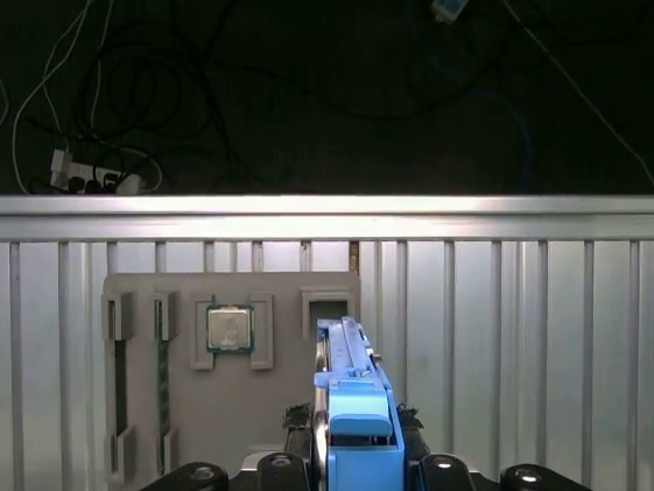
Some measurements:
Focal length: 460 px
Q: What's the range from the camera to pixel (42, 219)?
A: 14.5 in.
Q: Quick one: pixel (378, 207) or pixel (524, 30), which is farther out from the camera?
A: Pixel (524, 30).
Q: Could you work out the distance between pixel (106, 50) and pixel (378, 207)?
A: 43.8 in.
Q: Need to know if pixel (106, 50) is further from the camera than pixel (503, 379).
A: Yes.
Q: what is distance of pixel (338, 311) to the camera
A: 14.4 in.
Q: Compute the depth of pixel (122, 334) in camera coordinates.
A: 13.6 in.
